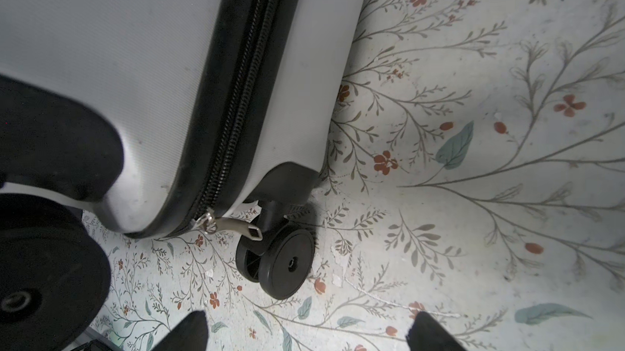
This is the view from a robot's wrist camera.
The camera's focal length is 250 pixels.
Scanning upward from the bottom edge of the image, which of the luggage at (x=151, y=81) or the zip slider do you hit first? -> the zip slider
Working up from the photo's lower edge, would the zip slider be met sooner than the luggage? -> yes
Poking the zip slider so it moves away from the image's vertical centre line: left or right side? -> right
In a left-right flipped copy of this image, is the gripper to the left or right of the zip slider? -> left
